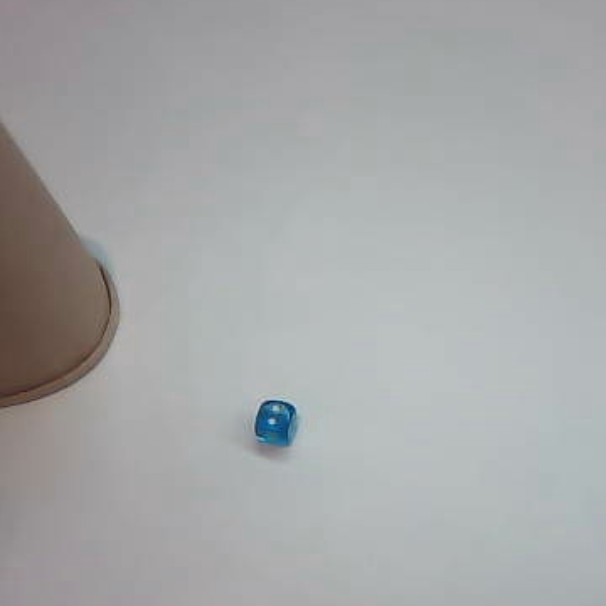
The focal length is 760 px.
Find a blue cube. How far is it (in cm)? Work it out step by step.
Position in the image: (275, 419)
Endpoints: (276, 401), (276, 445)
Size in the image = 445 - 401 = 44 px
Real size: about 1.4 cm
Distance from the camera = focal length * real size / size in the image = 760 * 1.4 / 44 = 24.2 cm
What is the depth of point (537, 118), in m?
0.356
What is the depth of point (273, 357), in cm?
28.0
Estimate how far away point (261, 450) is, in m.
0.260
